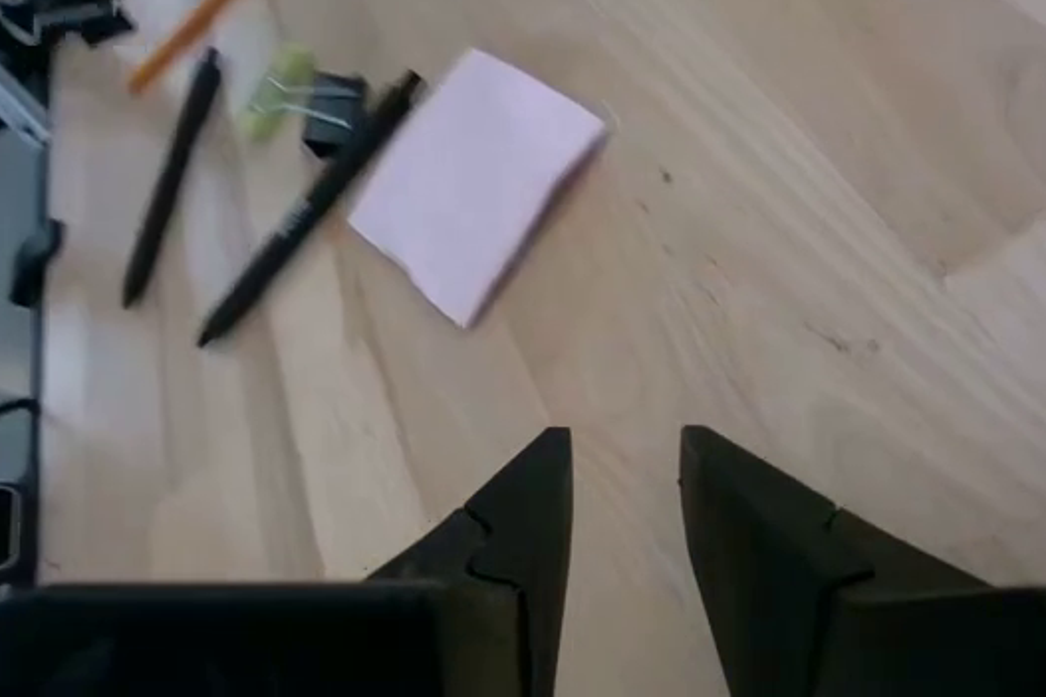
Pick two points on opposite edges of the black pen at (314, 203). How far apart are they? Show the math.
True size ≈ 14.3 cm
Edge pixels: (199, 346), (417, 78)
Size in the image = √((417 - 199)² + (346 - 78)²) = 345 px
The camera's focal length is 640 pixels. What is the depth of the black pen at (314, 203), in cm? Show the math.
Distance = focal length · true size / size in the image = 640 · 14.3 / 345 = 26.5 cm
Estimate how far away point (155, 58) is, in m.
0.385
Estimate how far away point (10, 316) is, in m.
0.412
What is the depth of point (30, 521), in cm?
30.9
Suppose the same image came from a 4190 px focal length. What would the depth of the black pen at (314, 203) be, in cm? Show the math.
Distance = focal length · true size / size in the image = 4190 · 14.3 / 345 = 173.7 cm
